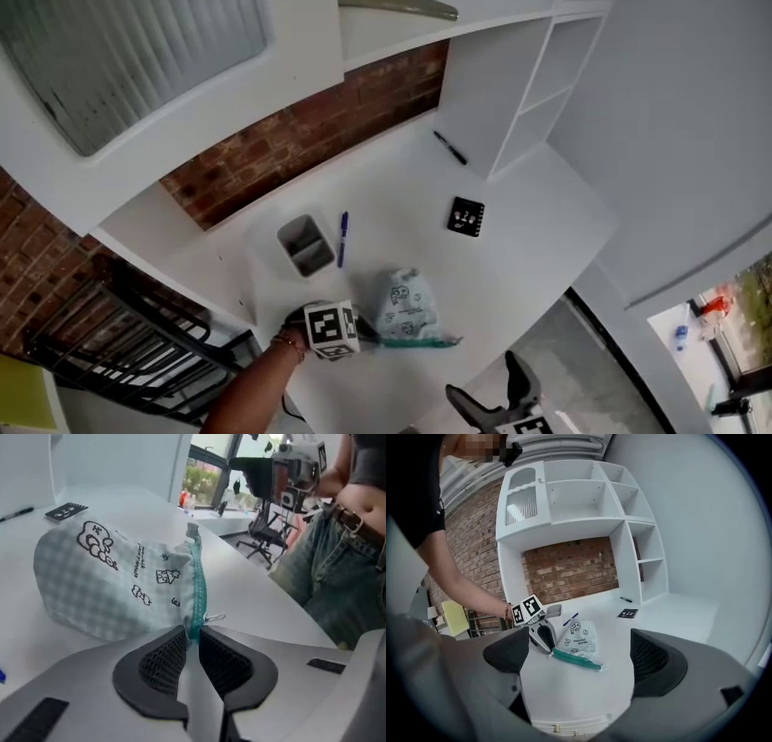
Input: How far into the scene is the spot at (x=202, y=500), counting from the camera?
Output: 152.2 cm.
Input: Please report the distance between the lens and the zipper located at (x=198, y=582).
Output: 13.8 cm.
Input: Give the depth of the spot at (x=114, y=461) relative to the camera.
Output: 42.2 cm.
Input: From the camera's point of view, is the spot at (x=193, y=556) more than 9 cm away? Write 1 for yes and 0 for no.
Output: 1
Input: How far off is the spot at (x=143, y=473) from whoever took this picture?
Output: 58.6 cm.
